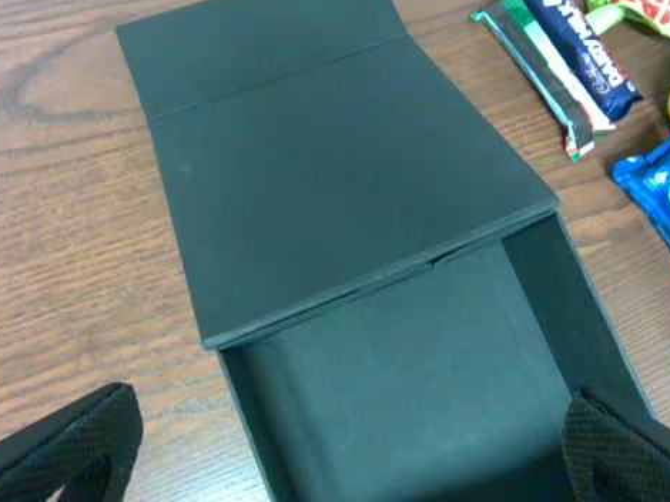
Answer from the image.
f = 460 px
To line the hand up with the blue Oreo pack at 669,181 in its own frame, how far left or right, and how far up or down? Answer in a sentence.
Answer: The gripper should go 21.8 cm right and 2.6 cm down.
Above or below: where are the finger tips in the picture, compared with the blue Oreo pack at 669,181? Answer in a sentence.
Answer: The finger tips appear below the blue Oreo pack at 669,181 in the picture.
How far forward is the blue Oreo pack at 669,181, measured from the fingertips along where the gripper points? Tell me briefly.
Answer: Roughly 22.9 cm ahead of the tips.
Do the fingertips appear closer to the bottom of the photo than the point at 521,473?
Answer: No.
